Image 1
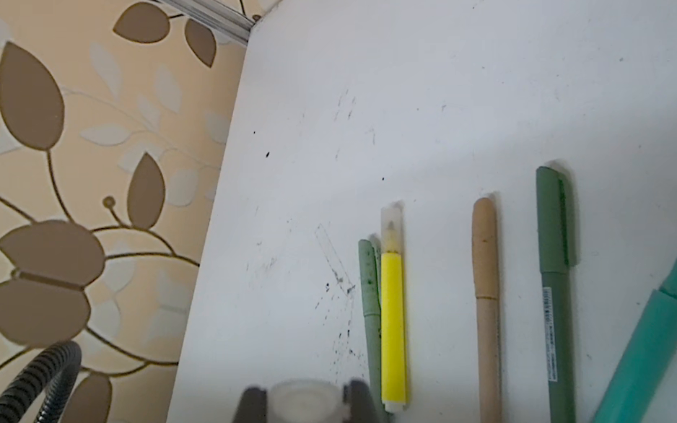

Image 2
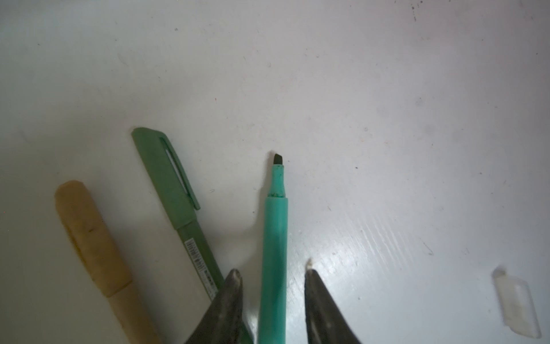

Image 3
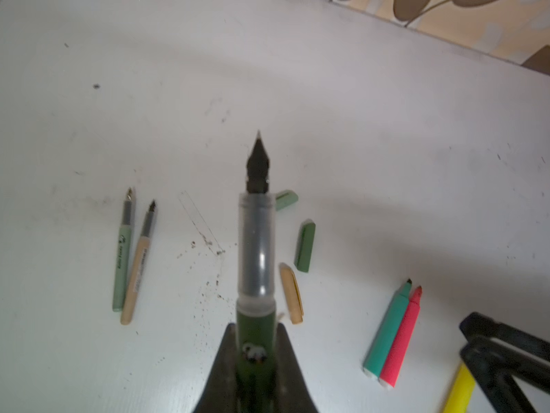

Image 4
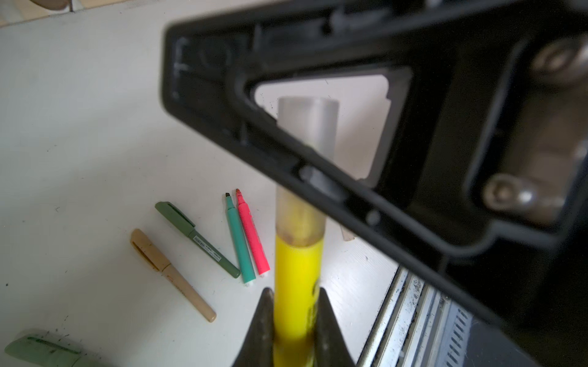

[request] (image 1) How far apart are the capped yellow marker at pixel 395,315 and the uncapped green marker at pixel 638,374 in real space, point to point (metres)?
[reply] 0.152 meters
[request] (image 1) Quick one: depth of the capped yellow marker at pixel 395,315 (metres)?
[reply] 0.360 meters
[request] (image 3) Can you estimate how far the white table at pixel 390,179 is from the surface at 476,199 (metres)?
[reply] 0.147 meters
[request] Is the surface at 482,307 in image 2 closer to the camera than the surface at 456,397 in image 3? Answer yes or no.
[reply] yes
